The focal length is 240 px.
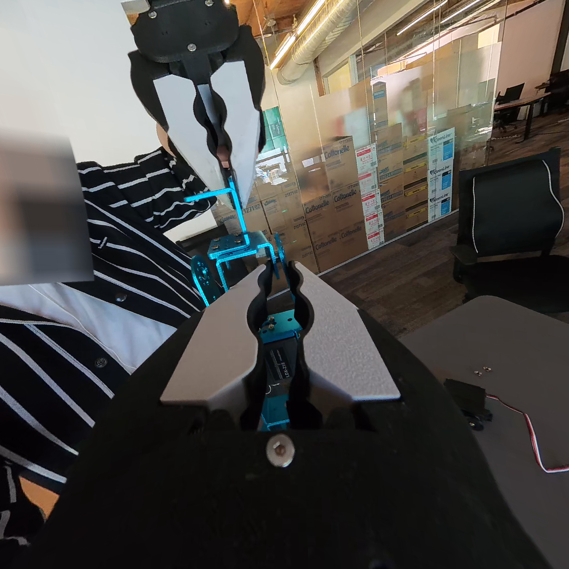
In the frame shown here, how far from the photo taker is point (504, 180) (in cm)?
131.1

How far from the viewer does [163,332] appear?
395 millimetres

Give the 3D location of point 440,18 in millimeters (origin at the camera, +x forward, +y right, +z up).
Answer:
(2261, 1481, 2519)

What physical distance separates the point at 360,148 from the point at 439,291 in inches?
63.23

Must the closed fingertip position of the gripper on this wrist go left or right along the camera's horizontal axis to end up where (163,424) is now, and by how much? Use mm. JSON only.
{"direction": "left", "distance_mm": 28}

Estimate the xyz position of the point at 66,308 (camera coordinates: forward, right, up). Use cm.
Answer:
(32.7, -29.8, -3.3)

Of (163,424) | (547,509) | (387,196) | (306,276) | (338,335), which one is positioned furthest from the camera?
(387,196)

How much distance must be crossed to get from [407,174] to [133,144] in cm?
273.8

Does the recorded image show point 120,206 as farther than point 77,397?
Yes

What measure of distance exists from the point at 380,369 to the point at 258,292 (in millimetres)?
56

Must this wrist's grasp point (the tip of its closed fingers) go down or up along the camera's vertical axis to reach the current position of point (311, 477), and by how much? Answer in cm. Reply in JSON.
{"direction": "down", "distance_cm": 5.1}

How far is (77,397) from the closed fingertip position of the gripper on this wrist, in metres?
0.351

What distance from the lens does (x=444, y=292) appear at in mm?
2011

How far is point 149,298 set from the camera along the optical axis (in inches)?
15.30

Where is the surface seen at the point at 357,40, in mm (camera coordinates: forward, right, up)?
(3544, 1089, 3628)

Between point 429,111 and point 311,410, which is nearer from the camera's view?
point 311,410

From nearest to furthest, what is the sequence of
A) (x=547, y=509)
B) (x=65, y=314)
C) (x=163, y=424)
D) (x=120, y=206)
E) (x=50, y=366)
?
1. (x=163, y=424)
2. (x=547, y=509)
3. (x=50, y=366)
4. (x=65, y=314)
5. (x=120, y=206)

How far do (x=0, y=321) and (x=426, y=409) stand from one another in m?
0.427

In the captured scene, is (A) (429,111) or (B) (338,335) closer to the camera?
(B) (338,335)

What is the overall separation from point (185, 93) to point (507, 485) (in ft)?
1.430

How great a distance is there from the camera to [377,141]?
2483 millimetres

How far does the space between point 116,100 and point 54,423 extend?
211.8 cm

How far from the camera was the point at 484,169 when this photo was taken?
53.26 inches

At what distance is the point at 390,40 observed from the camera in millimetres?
3357

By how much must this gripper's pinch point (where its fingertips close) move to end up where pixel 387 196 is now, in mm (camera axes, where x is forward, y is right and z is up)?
(2636, 1201, 1013)

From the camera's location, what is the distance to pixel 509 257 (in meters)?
2.068

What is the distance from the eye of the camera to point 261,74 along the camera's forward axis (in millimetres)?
160
